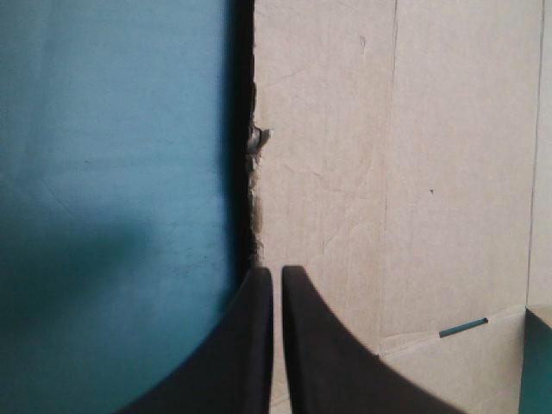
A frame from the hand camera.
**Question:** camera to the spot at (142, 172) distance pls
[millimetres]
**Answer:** The spot at (142, 172) lies at roughly 156 millimeters from the camera.

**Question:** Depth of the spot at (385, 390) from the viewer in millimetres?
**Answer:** The range from the camera to the spot at (385, 390) is 63 millimeters.

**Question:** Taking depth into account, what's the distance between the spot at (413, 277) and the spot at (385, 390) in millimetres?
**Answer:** The real-world distance between the spot at (413, 277) and the spot at (385, 390) is approximately 209 millimeters.

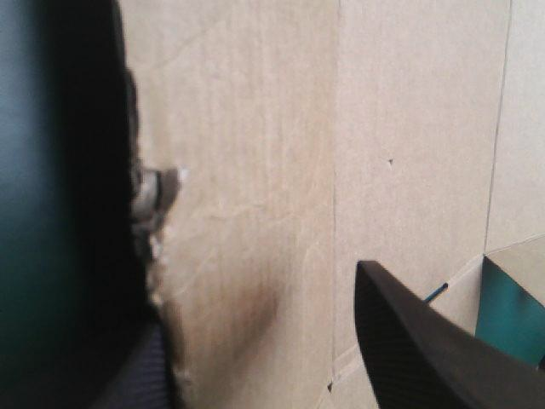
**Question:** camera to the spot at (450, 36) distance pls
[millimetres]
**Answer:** The spot at (450, 36) lies at roughly 180 millimeters from the camera.

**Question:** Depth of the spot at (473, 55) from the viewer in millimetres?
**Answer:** The range from the camera to the spot at (473, 55) is 201 millimeters.

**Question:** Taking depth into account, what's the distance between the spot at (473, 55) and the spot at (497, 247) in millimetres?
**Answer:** The real-world distance between the spot at (473, 55) and the spot at (497, 247) is approximately 160 millimeters.

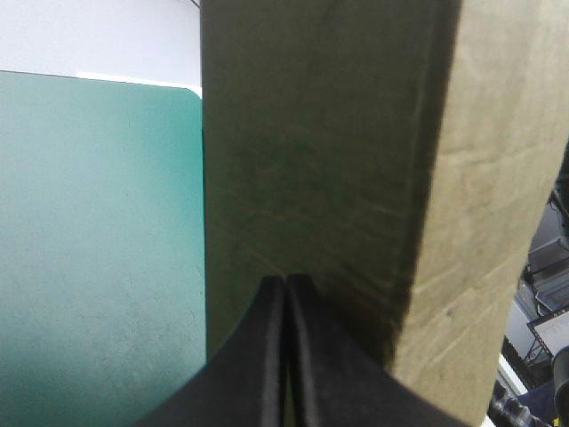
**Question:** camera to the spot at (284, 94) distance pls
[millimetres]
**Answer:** The spot at (284, 94) lies at roughly 116 millimeters from the camera.

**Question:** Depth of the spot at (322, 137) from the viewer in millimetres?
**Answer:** The range from the camera to the spot at (322, 137) is 107 millimeters.

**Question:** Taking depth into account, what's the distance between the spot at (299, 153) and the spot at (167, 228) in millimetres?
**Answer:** The real-world distance between the spot at (299, 153) and the spot at (167, 228) is approximately 531 millimeters.

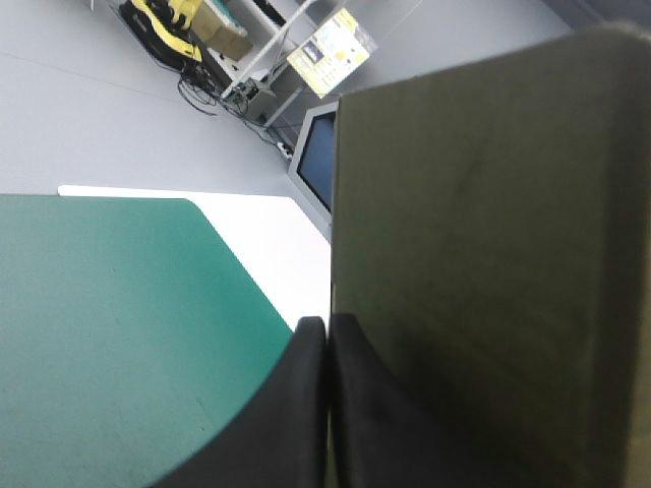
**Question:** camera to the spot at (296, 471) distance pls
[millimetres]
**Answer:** The spot at (296, 471) lies at roughly 61 millimeters from the camera.

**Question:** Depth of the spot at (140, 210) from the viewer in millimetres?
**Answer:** The range from the camera to the spot at (140, 210) is 809 millimeters.

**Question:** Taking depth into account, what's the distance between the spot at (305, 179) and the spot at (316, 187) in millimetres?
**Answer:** The real-world distance between the spot at (305, 179) and the spot at (316, 187) is approximately 143 millimeters.

